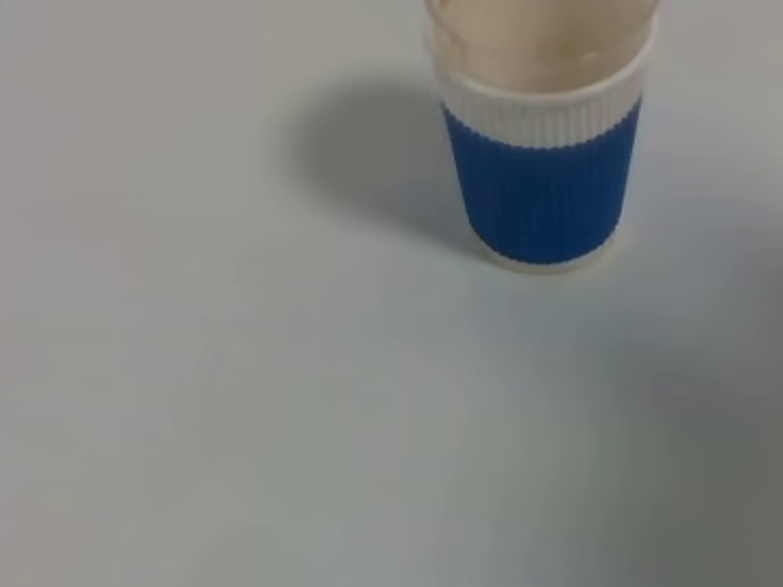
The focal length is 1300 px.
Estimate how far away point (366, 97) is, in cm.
51.2
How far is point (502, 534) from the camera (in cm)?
38.3
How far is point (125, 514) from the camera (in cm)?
38.8
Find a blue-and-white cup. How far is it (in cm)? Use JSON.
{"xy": [541, 50], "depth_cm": 41.1}
